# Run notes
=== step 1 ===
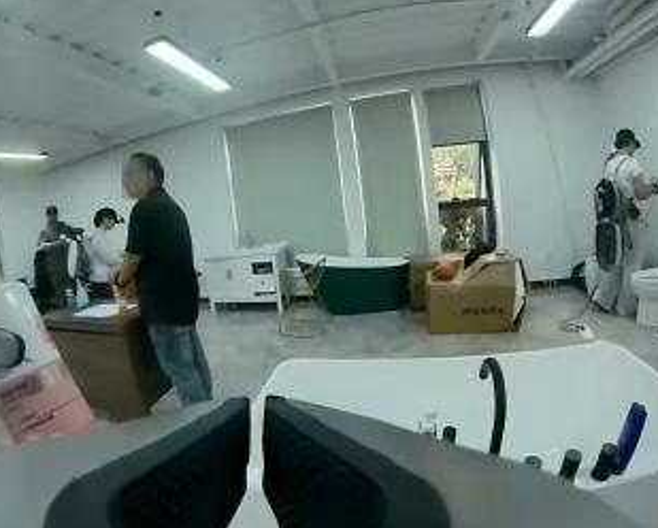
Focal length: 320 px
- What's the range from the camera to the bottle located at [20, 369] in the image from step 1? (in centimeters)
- Estimated at 16 cm.
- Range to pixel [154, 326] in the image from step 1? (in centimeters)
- It's roughly 147 cm from the lens.
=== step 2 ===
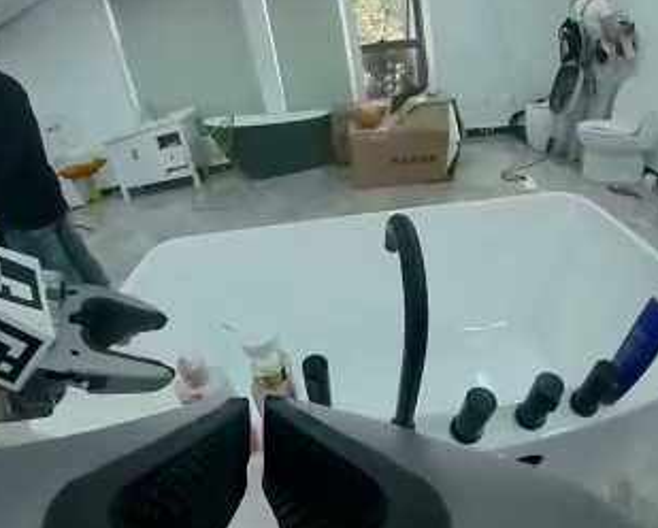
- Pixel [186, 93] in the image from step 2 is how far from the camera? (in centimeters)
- It's 308 cm away.
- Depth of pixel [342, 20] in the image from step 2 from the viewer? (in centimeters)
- I'd estimate 292 cm.
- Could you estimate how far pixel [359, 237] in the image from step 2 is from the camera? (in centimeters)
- It's 100 cm away.
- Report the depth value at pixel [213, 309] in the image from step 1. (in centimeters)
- 402 cm.
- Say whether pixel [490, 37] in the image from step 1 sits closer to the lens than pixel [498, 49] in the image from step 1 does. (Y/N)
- Y
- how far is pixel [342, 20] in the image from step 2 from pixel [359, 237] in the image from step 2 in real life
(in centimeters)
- 314 cm or so.
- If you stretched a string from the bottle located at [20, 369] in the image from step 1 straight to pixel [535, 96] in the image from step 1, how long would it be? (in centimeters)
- Best guess: 485 cm.
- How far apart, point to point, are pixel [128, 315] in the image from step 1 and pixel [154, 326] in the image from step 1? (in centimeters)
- ~24 cm
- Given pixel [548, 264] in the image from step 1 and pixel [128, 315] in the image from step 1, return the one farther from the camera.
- Probably pixel [548, 264] in the image from step 1.
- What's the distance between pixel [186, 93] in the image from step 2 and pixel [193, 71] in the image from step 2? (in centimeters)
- Around 26 cm.
